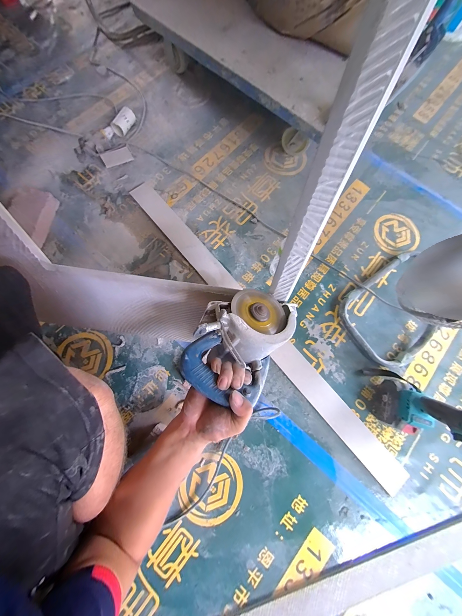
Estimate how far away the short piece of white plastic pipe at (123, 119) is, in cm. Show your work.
Edge pixels: (132, 110), (114, 133)
Physical size ≈ 10.7 cm
Size in the image = sqrt((132 - 114)^2 + (133 - 110)^2) = 29 px
Focal length ≈ 210 px
Depth = focal length * physical size / size in the image = 210 * 10.7 / 29 = 77.5 cm
